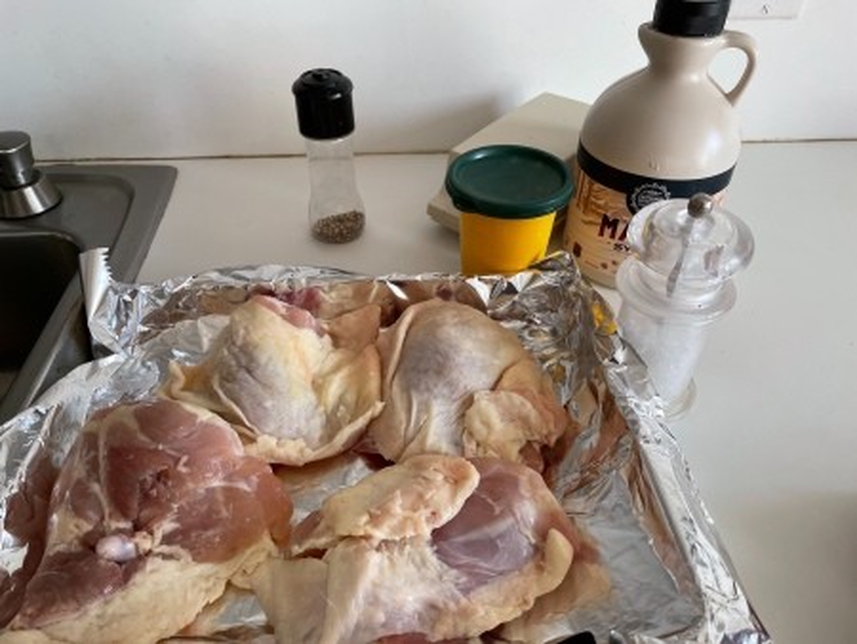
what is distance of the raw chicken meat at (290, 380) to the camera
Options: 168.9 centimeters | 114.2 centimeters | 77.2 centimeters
77.2 centimeters
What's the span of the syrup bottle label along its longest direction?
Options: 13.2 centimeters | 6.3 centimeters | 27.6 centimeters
13.2 centimeters
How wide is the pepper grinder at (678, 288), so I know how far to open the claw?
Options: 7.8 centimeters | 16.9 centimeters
7.8 centimeters
